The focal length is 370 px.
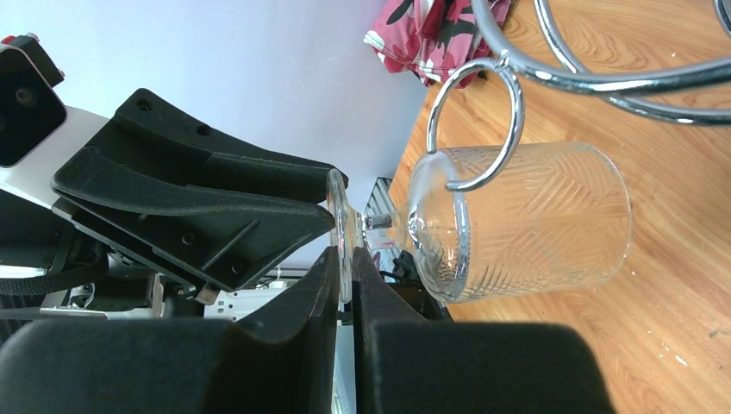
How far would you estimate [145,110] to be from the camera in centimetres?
19.0

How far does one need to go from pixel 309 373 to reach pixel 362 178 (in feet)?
2.525

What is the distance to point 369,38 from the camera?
0.607 metres

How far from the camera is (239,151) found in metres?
0.184

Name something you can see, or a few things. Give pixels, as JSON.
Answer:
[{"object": "wine glass", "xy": [526, 220]}]

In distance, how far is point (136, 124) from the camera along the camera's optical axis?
7.21 inches

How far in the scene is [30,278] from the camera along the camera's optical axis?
217mm

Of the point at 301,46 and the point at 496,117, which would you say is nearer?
the point at 496,117

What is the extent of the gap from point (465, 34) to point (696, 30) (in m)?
0.264

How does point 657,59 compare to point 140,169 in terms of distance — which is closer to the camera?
point 140,169

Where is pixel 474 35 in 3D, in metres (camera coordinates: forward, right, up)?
(0.492, 0.150, 0.225)

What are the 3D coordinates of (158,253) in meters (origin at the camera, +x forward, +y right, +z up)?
(0.182, -0.101, -0.024)

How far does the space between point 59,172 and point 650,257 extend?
0.402 metres

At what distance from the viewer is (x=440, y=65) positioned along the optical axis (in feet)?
1.771

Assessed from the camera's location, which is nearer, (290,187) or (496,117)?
(290,187)

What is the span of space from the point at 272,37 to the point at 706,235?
59.7cm

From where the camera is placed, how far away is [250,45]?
60.1 cm

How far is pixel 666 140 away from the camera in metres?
0.300
